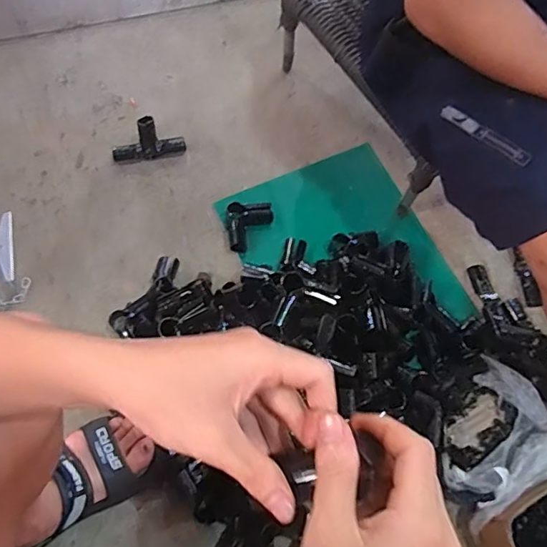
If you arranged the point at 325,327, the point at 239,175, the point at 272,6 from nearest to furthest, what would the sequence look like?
the point at 325,327 < the point at 239,175 < the point at 272,6

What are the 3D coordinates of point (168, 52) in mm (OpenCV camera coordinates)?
(-211, -445, 1018)

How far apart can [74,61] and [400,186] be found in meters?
0.669

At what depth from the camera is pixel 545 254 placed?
2.005 feet

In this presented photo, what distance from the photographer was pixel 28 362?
317 millimetres

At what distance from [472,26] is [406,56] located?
124mm

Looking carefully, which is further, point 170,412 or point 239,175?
point 239,175

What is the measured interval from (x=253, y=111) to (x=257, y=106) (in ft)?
0.039

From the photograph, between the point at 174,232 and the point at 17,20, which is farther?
the point at 17,20

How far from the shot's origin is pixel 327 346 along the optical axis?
2.397 ft

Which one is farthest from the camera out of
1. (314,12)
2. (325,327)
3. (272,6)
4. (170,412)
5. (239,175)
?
(272,6)

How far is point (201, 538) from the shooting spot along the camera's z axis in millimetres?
745

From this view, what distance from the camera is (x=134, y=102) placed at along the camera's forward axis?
96.4 centimetres

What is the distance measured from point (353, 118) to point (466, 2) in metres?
0.452

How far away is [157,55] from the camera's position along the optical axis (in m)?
1.011

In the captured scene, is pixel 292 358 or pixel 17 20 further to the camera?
pixel 17 20

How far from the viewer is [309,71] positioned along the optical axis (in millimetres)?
1050

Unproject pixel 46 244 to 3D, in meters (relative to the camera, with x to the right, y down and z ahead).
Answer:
(-0.380, -0.050, 0.866)

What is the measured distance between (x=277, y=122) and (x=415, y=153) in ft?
1.032

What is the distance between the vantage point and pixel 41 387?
318 mm

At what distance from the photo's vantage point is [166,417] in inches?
12.21

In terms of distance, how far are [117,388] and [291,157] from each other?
0.723 meters

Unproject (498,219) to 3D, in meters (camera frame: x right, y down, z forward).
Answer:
(0.278, -0.069, 0.672)
